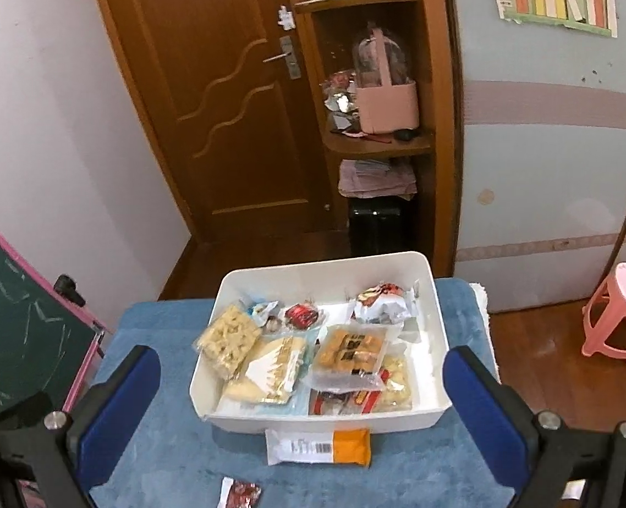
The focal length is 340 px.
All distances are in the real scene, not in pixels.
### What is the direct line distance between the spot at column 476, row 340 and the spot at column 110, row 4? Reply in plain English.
183.3 cm

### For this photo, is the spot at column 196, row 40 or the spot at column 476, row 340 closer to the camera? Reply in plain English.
The spot at column 476, row 340 is nearer.

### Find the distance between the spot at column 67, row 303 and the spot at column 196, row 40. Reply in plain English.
Roughly 117.0 cm in a straight line.

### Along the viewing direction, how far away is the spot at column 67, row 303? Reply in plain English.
It's about 72.0 cm away.

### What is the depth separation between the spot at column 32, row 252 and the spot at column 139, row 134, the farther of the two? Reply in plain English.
Depth difference is 59.6 cm.

